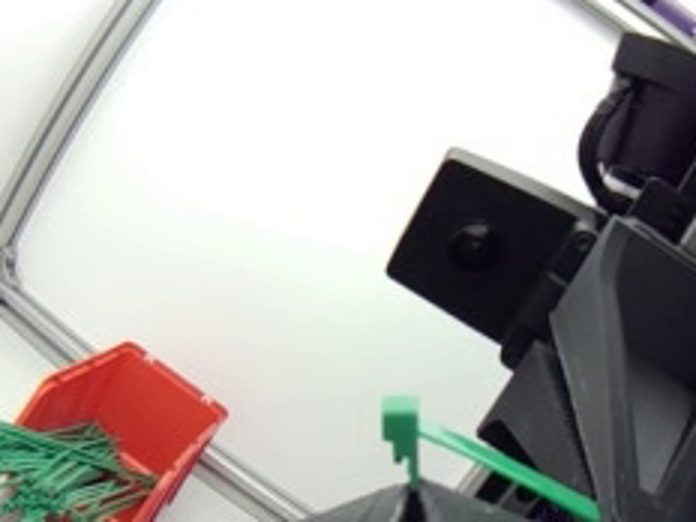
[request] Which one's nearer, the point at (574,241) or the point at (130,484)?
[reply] When the point at (574,241) and the point at (130,484) are compared by distance to the camera, the closer is the point at (574,241).
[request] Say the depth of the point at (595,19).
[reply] Along the camera's viewing axis, the point at (595,19) is 765 millimetres out.
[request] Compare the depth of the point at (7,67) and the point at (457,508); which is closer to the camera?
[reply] Between the point at (7,67) and the point at (457,508), the one more in the foreground is the point at (457,508).
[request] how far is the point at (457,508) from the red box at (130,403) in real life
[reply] The red box at (130,403) and the point at (457,508) sit about 701 millimetres from each other.
